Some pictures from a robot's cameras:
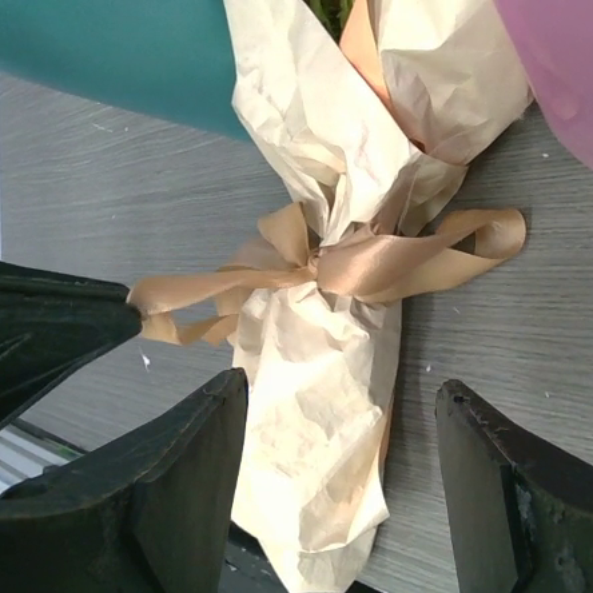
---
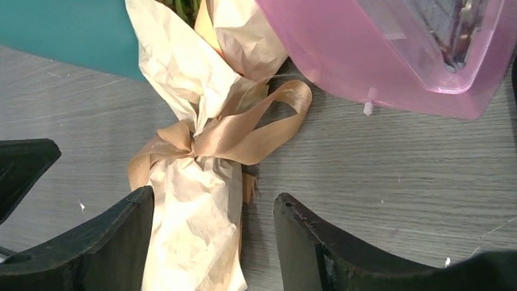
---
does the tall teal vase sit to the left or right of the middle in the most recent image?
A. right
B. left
B. left
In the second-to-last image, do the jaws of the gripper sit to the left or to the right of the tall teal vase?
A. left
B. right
B. right
